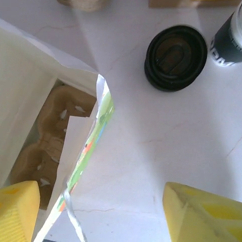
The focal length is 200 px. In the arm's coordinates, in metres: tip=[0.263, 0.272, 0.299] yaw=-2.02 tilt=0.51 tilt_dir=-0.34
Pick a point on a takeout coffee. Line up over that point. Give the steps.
Takeout coffee: at (176, 57)
Where the gripper would land: (110, 144)
Offset right in the image ≈ 0.105 m
Offset up in the image ≈ 0.145 m
Image right, in the arm's axes = (cos(yaw), sin(yaw)) = (cos(-2.02), sin(-2.02)) = (-0.434, -0.901)
Image up, in the arm's axes = (-sin(yaw), cos(yaw)) = (0.901, -0.434)
Move = offset right × image right + offset up × image up = 0.105 × (-0.434, -0.901) + 0.145 × (0.901, -0.434) = (0.085, -0.158) m
Target = tip + move = (0.263, 0.272) + (0.085, -0.158) = (0.348, 0.114) m
Distance to move = √(0.085² + (-0.158)²) = 0.179 m
Lined up already (within 0.02 m)? 0.179 ≥ 0.02, so no
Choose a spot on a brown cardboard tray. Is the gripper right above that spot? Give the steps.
Brown cardboard tray: at (46, 146)
Where the gripper would land: (110, 144)
Offset right in the image ≈ -0.112 m
Offset up in the image ≈ 0.000 m
Image right, in the arm's axes = (cos(yaw), sin(yaw)) = (cos(-2.02), sin(-2.02)) = (-0.434, -0.901)
Image up, in the arm's axes = (-sin(yaw), cos(yaw)) = (0.901, -0.434)
Move = offset right × image right + offset up × image up = -0.112 × (-0.434, -0.901) + 0.000 × (0.901, -0.434) = (0.049, 0.101) m
Target = tip + move = (0.263, 0.272) + (0.049, 0.101) = (0.312, 0.373) m
Distance to move = √(0.049² + 0.101²) = 0.112 m
Lined up (within 0.02 m)? 0.112 ≥ 0.02, so no
